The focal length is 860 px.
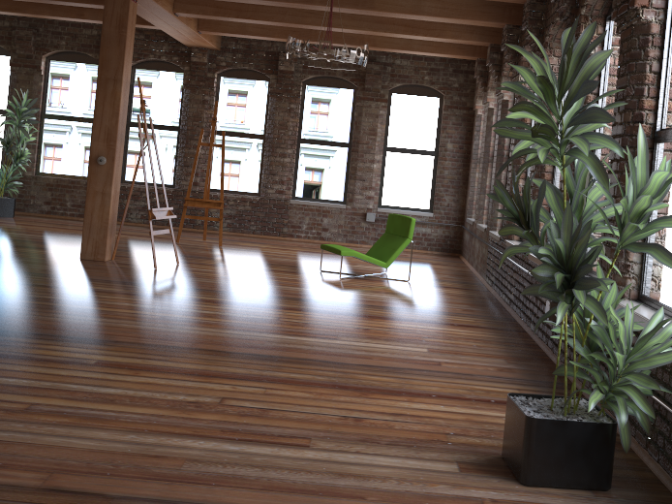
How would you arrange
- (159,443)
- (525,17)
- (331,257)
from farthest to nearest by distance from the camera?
(331,257)
(525,17)
(159,443)

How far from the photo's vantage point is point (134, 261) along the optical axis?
10233 millimetres

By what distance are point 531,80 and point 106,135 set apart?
7034 millimetres

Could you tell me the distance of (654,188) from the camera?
138 inches

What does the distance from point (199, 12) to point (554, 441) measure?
28.5 ft

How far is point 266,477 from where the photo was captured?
3.75 metres

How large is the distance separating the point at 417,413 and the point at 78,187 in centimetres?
1120

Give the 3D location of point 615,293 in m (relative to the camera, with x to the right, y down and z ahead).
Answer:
(1.35, 0.20, 4.12)

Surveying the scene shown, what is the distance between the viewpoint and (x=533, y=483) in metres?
3.87

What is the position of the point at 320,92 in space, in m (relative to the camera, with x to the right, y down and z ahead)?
(-0.26, -2.74, 14.61)

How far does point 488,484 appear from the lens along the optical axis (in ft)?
12.7

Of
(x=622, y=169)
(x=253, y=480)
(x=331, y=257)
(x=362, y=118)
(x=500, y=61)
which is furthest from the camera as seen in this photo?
(x=362, y=118)

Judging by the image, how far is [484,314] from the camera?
8584 mm

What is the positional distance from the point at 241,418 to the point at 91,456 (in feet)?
2.95

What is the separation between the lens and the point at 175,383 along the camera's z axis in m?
5.10

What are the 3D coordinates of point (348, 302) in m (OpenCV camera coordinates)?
(0.12, 0.50, 8.55)

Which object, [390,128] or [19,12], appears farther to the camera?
[390,128]

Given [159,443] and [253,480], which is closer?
[253,480]

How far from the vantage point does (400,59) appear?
562 inches

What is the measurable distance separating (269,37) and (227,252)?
3242 mm

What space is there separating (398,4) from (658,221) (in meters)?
6.48

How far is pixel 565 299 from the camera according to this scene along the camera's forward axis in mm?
3788
